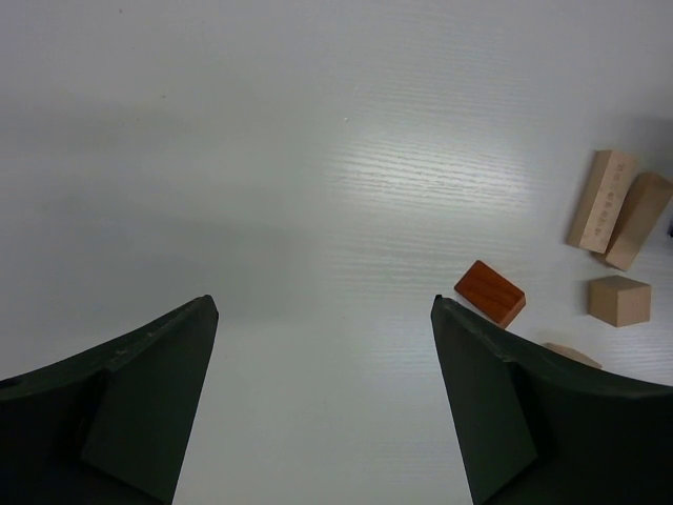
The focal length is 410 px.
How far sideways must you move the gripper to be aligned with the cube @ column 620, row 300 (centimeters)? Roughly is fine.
right: 22 centimetres

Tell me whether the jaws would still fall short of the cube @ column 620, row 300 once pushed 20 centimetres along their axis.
no

